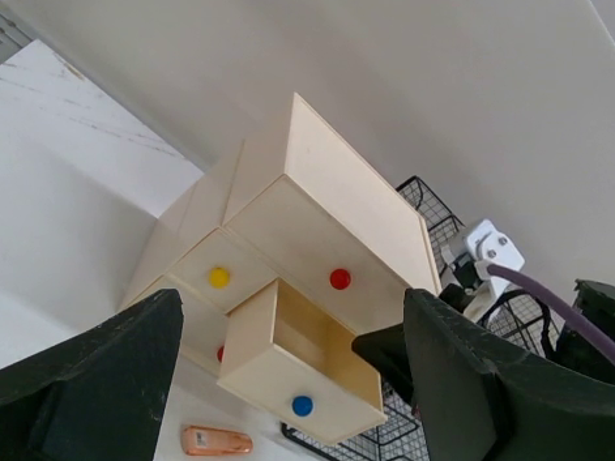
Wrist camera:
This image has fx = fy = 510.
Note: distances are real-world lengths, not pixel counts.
Prompt: need distance the spot at (85, 141) to the spot at (222, 268)
Response: About 28.6 centimetres

Prompt: need distance the spot at (183, 24) to the spot at (141, 363)
Response: About 66.1 centimetres

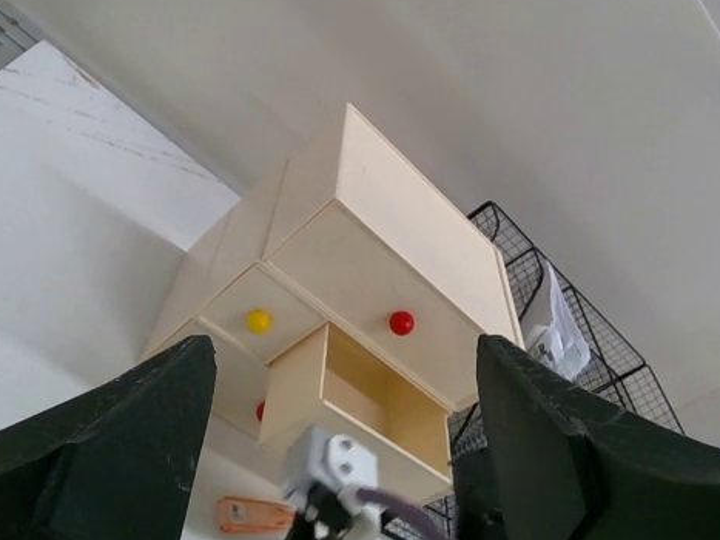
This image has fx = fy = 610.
Prompt: need distance the spot at (444, 51) to the spot at (518, 388)
Response: About 65.8 centimetres

Prompt: need distance the spot at (637, 403) to the spot at (619, 84)
Response: About 58.6 centimetres

